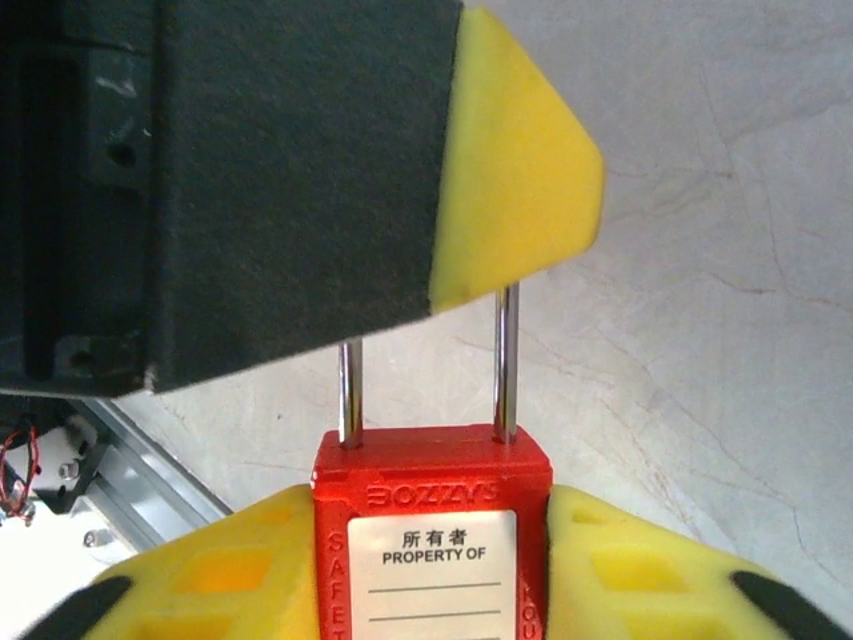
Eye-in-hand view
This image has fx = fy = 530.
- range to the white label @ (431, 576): 0.085 metres
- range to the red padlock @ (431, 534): 0.084 metres
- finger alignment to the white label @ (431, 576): right 0.000 metres, down 0.002 metres
